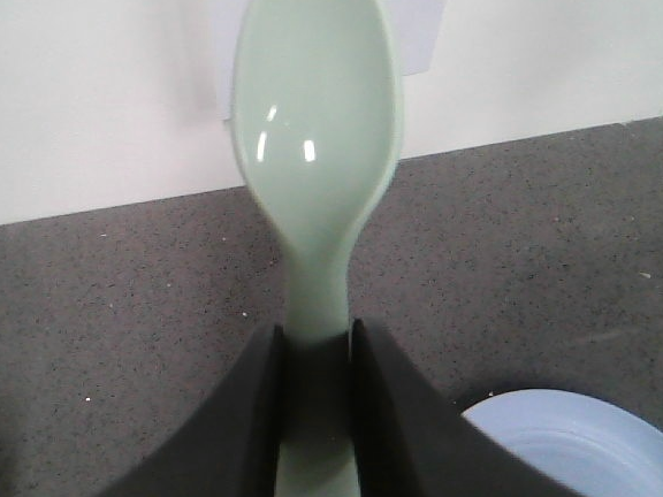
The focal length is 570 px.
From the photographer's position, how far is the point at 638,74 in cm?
60.8

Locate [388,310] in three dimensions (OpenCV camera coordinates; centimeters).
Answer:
(5.1, 5.5, 51.6)

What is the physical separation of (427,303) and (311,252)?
420 millimetres

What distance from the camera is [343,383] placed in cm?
11.0

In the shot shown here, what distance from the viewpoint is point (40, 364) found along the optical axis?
48.4 centimetres

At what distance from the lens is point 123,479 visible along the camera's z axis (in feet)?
0.220

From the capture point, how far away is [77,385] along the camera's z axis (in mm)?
472

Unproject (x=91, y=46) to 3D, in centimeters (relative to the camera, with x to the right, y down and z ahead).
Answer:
(-18.8, -15.8, 43.6)

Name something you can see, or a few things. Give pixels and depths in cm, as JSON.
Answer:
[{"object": "mint-green spoon", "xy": [318, 138], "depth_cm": 11.3}]

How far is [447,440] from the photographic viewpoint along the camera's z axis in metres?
0.077

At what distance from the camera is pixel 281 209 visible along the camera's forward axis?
0.372ft

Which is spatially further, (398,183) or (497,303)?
(398,183)

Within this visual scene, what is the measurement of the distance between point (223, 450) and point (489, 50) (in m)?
0.536

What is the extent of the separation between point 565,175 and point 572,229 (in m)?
0.075

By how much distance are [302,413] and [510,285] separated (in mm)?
457

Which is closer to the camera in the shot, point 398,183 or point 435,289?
point 435,289

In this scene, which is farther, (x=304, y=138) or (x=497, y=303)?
(x=497, y=303)

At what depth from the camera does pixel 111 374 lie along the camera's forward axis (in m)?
0.479
